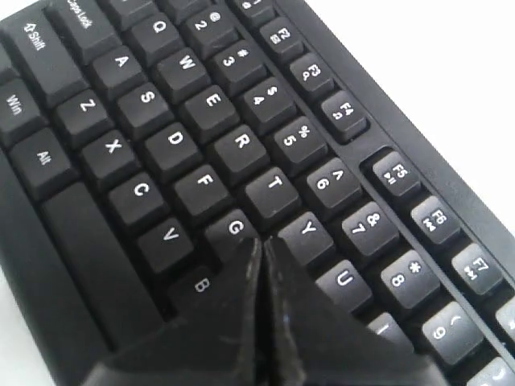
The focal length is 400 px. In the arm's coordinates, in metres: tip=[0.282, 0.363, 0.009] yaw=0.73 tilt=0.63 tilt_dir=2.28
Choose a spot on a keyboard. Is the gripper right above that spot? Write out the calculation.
Keyboard: at (174, 130)
Where the gripper would land: (261, 287)
Error right in the image ≈ -0.031 m
Error up in the image ≈ 0.052 m
Image right, in the arm's axes = (cos(yaw), sin(yaw)) = (cos(0.73), sin(0.73)) = (0.745, 0.667)
Image up, in the arm's axes = (-sin(yaw), cos(yaw)) = (-0.667, 0.745)
Move = error right × image right + error up × image up = -0.031 × (0.745, 0.667) + 0.052 × (-0.667, 0.745) = (-0.058, 0.018) m
Target = tip + move = (0.282, 0.363) + (-0.058, 0.018) = (0.224, 0.381) m
Distance to move = √((-0.058)² + 0.018²) = 0.061 m
Lined up (within 0.02 m)? 0.061 ≥ 0.02, so no
